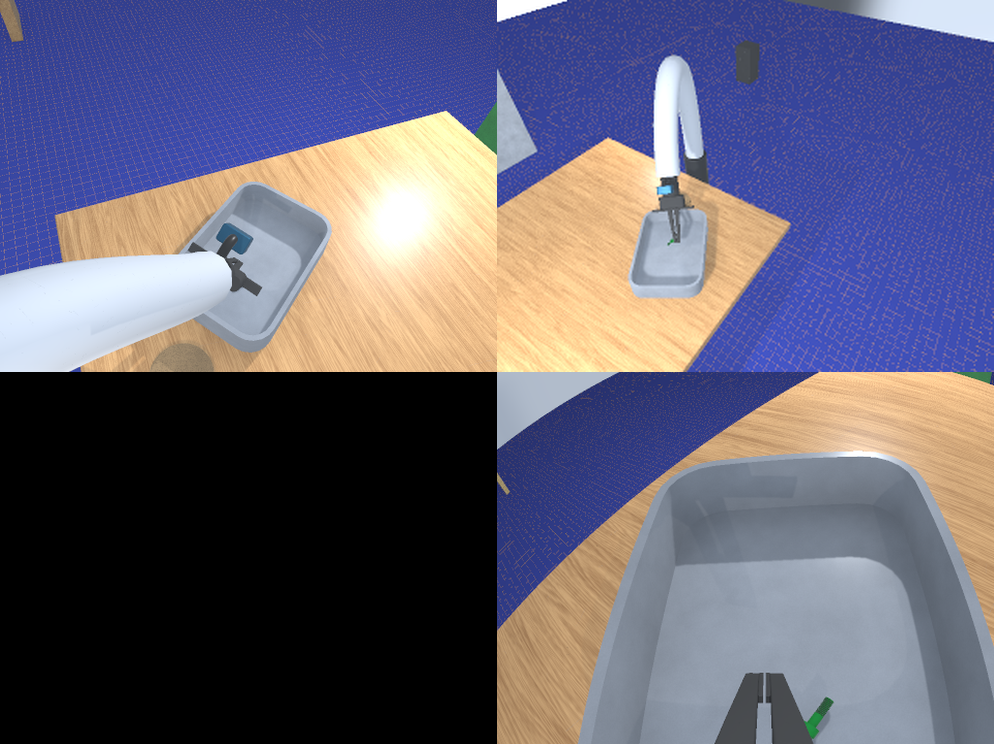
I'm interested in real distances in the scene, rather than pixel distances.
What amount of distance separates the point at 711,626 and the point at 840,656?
8.5 centimetres

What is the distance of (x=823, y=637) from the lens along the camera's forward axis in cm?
18.5

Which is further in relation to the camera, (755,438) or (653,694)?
(755,438)

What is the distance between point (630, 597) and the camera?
0.173 m

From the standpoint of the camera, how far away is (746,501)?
0.873 ft

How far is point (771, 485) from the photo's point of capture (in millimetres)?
250

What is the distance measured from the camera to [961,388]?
1.381ft

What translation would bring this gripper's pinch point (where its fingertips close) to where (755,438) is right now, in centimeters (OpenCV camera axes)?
(0.2, -20.3, 21.1)

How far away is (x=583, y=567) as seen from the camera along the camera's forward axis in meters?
0.266

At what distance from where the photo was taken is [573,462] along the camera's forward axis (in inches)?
79.55

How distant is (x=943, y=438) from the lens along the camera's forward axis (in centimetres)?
31.4

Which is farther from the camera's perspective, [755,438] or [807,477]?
[755,438]

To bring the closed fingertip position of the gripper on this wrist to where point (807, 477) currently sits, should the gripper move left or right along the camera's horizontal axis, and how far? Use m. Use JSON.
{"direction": "right", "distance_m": 0.040}

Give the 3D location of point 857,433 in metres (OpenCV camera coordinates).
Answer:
(0.132, -0.150, 0.339)

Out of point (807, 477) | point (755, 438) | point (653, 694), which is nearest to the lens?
point (653, 694)

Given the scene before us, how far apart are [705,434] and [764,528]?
5.880 ft

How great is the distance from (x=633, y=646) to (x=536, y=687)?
113 millimetres

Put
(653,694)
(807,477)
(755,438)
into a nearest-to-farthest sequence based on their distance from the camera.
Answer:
(653,694)
(807,477)
(755,438)

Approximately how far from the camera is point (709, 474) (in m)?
0.245

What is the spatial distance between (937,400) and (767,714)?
19.79 inches

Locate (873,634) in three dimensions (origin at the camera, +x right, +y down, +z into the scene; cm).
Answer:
(7.9, 4.8, 18.0)

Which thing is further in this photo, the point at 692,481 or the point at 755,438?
the point at 755,438

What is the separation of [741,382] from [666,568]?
8.878ft

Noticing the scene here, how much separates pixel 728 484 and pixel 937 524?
162 millimetres

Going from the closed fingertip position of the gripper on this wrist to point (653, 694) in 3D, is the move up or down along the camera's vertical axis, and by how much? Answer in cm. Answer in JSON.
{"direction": "down", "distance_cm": 2.6}

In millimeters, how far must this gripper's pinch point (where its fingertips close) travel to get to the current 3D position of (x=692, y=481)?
163

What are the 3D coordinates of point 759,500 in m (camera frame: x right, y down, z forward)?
(0.012, -0.049, 0.264)
